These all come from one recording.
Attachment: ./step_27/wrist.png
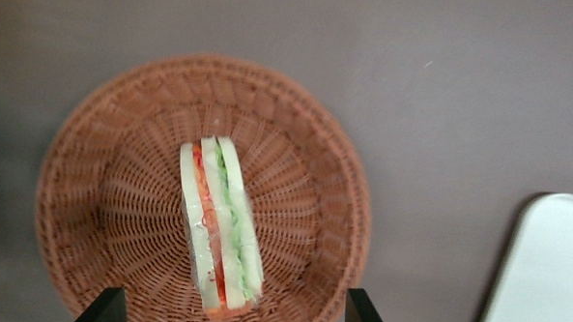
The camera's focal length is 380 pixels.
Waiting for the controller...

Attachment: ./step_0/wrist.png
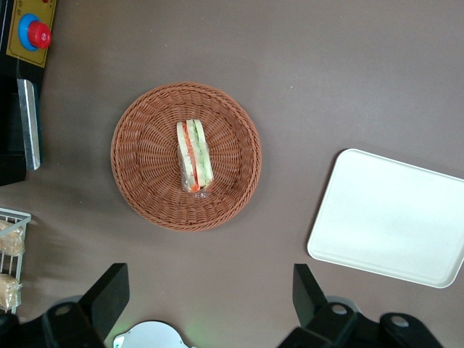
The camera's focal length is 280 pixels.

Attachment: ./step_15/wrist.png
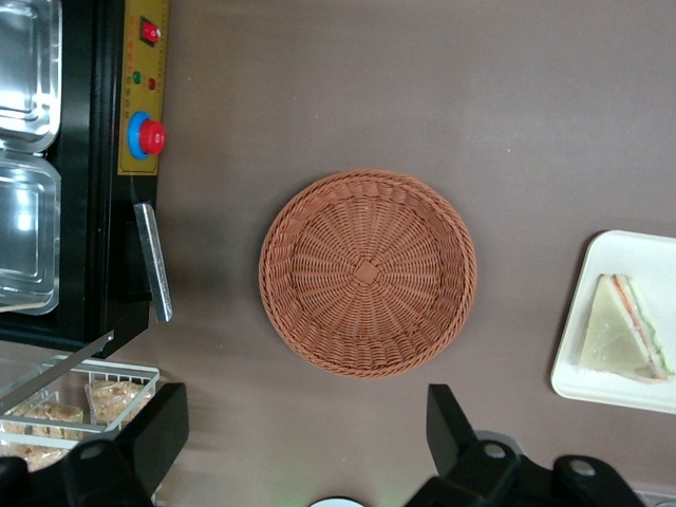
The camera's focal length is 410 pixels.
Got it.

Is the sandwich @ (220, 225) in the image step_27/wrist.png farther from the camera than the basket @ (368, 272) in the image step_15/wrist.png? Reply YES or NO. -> NO.
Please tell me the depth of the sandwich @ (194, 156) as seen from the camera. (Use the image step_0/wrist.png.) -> Approximately 50.9 centimeters.
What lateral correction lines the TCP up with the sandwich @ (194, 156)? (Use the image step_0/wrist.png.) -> 5.7 centimeters to the left.
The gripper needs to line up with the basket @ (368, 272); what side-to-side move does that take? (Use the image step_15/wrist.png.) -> 5.5 centimeters to the right.
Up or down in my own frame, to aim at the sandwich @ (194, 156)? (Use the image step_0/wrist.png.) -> Up.
